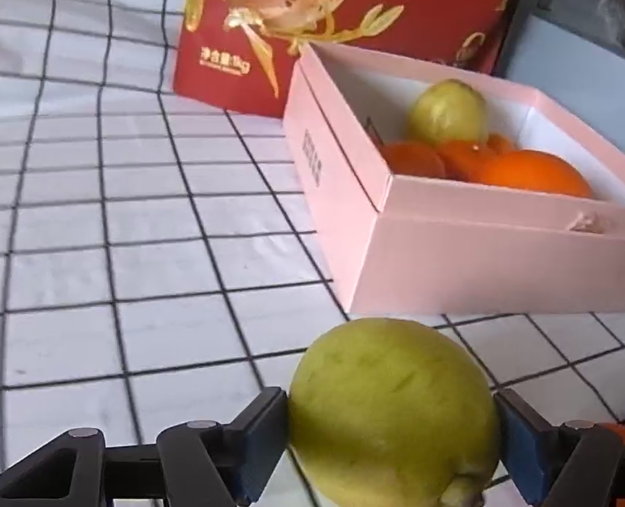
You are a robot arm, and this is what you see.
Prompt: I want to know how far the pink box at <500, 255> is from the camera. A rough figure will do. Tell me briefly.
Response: Roughly 23 cm.

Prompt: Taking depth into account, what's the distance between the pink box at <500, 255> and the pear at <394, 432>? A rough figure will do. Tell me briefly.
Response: About 14 cm.

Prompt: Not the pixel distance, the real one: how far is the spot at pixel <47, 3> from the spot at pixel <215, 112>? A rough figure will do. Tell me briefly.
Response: About 16 cm, straight-line.

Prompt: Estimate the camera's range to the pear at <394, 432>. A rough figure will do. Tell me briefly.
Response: Estimated at 11 cm.

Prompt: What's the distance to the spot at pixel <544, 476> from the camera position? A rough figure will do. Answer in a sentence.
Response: The depth is 9 cm.

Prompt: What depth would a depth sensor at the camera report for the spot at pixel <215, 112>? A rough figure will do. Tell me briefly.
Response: Maybe 39 cm.

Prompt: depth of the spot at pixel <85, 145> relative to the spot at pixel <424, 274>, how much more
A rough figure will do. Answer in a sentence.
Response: My estimate is 9 cm.

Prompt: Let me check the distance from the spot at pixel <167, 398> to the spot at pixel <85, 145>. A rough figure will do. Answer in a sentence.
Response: I'd say 20 cm.

